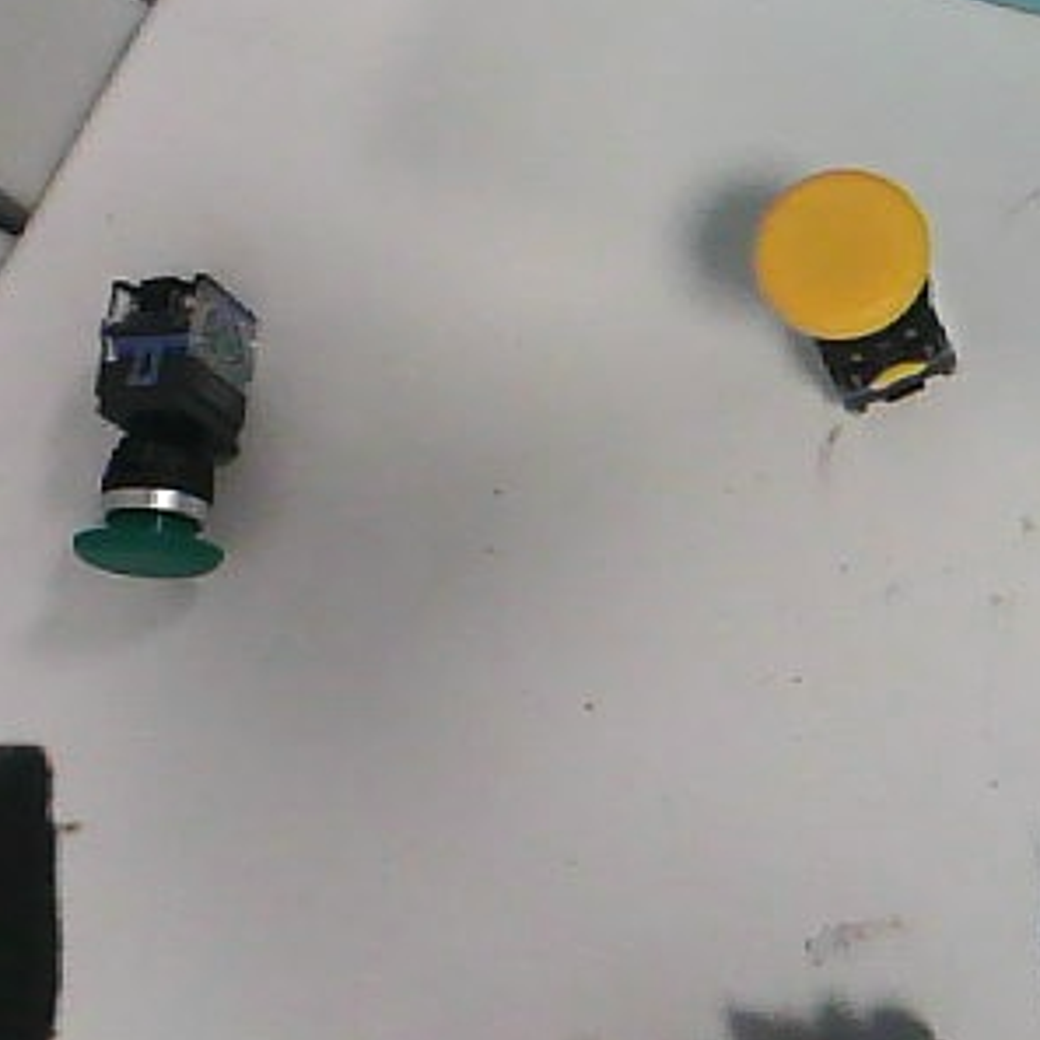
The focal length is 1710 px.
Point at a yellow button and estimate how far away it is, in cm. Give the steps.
Position in the image: (842, 250)
Edges: (780, 315), (902, 193)
Size in the image = sqrt((902 - 780)^2 + (315 - 193)^2) = 173 px
Real size: about 3.7 cm
Depth = focal length * real size / size in the image = 1710 * 3.7 / 173 = 36.6 cm
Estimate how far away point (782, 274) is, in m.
0.374
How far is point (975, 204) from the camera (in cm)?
44.0
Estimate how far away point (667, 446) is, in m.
0.446
